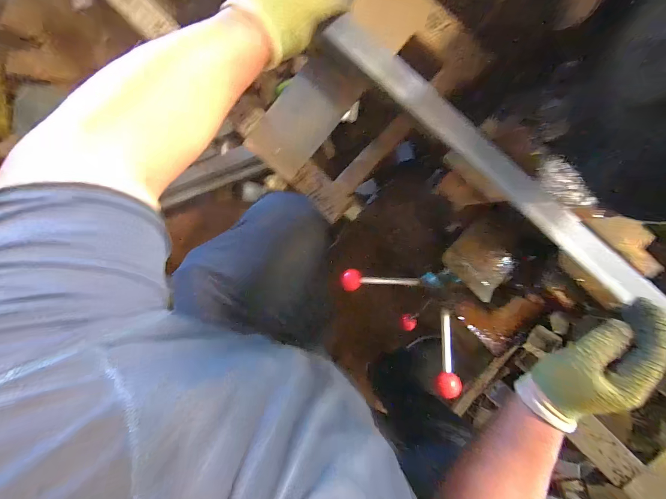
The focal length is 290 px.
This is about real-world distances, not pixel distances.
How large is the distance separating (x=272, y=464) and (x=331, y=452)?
84 millimetres

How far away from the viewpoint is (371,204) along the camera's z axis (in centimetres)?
48.4

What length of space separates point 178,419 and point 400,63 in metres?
0.49

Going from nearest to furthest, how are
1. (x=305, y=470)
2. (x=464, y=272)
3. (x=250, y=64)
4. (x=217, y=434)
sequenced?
(x=217, y=434) < (x=305, y=470) < (x=250, y=64) < (x=464, y=272)

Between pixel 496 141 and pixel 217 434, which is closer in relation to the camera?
pixel 217 434

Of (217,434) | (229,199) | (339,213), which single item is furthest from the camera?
(229,199)

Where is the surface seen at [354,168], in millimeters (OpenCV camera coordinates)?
(35, -129, 471)

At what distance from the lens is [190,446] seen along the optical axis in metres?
0.16

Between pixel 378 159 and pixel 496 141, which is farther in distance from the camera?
pixel 378 159

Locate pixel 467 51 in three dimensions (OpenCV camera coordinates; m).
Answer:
(0.198, -0.291, 0.432)

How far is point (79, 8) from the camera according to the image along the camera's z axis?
3.444 ft

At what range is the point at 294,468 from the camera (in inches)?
8.71

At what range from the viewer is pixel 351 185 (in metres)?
0.48

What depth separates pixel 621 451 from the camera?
422mm

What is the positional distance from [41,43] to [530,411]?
178.4 cm

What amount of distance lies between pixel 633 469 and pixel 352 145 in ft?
2.04

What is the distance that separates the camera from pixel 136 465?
0.14m

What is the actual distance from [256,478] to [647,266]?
19.47 inches

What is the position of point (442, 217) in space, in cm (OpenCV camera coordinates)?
(16.6, -4.9, 44.4)

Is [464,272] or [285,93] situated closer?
[464,272]

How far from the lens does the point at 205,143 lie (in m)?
0.34

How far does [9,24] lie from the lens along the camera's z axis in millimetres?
1026

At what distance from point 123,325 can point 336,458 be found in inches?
8.41
